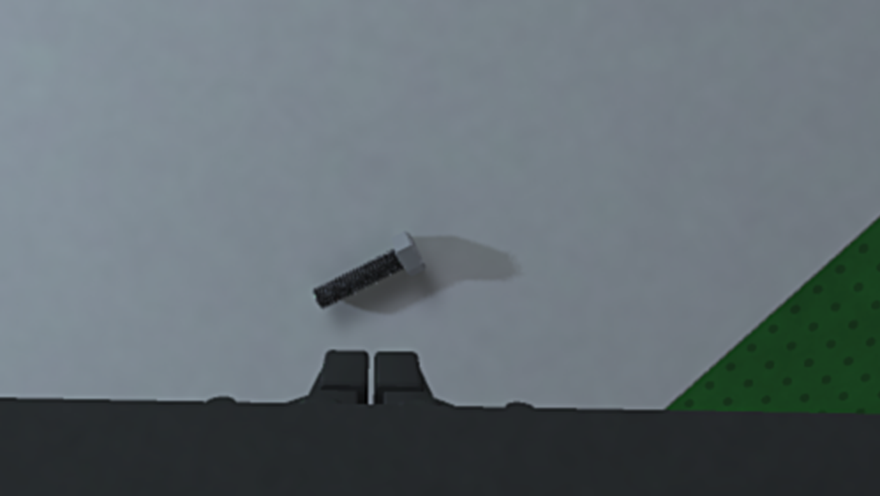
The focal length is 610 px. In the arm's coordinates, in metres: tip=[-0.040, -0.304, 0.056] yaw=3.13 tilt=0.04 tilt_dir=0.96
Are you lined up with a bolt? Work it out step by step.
Bolt: at (372, 272)
Spot straight below the gripper: (378, 273)
Error right in the picture ≈ -0.002 m
Error up in the picture ≈ 0.000 m
Picture right, in the arm's axes = (cos(yaw), sin(yaw)) = (cos(3.13), sin(3.13)) = (-1.000, 0.012)
Picture up, in the arm's axes = (-sin(yaw), cos(yaw)) = (-0.012, -1.000)
Move = error right * picture right + error up * picture up = -0.002 * (-1.000, 0.012) + 0.000 * (-0.012, -1.000) = (0.002, 0.000) m
Goal = tip + move = (-0.040, -0.304) + (0.002, 0.000) = (-0.038, -0.304) m
Distance to move = sqrt(0.002^2 + 0.000^2) = 0.002 m
Lined up (within 0.02 m)? 0.002 < 0.02, so yes
